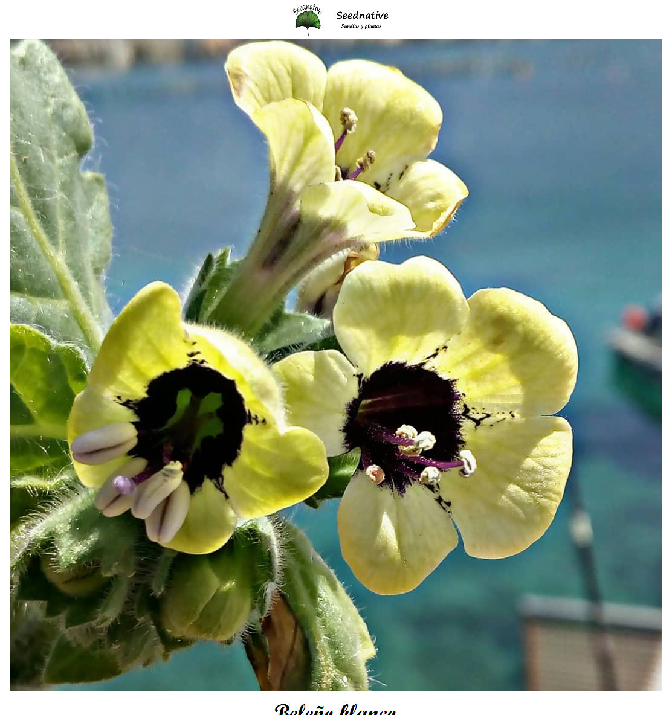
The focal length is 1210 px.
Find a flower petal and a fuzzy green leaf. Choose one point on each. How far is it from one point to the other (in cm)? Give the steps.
Flower petal: pixel (292, 162), depth: about 12.0 cm
Fuzzy green leaf: pixel (54, 205), depth: about 13.9 cm
Difference across the image: about 2.8 cm
Depth difference = 13.9 - 12.0 = 1.9 cm
Straight-line distance = sqrt(difference across the image^2 + depth difference^2) = sqrt(2.8^2 + 1.9^2) = 3.4 cm
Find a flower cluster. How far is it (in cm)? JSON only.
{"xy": [364, 394], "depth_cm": 11.7}
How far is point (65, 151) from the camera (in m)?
0.141
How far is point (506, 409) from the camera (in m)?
0.118
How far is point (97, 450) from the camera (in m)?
0.104
